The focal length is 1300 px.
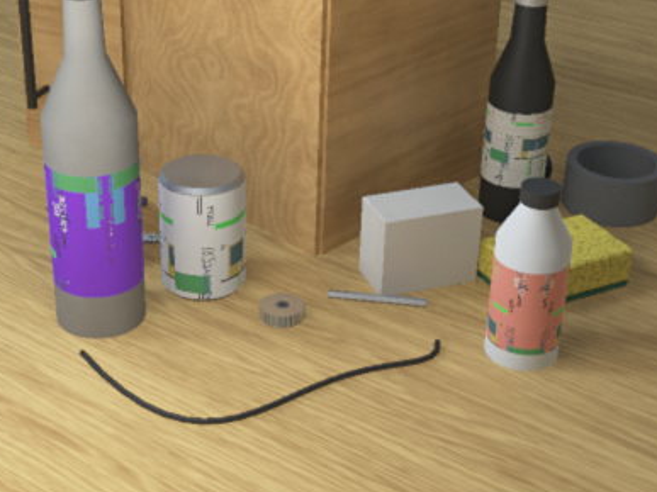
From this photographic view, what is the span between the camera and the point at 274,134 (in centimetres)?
117.5

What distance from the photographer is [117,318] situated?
3.481 ft

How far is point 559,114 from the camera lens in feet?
4.90

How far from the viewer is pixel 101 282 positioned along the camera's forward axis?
1.04 metres

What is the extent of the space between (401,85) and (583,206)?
0.22m

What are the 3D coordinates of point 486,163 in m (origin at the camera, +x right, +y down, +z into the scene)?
(0.150, -0.079, 1.248)

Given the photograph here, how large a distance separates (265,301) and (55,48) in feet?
1.28

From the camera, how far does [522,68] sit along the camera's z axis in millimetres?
1189

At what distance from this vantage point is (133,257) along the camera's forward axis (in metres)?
1.05

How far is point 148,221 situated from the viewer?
4.078ft

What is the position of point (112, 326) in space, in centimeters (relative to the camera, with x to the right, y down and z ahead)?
(-17.8, 6.7, 106.3)

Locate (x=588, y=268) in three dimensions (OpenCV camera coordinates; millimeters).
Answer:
(223, 20, 1132)

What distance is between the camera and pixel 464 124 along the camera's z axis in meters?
1.29

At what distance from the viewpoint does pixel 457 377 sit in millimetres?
1036
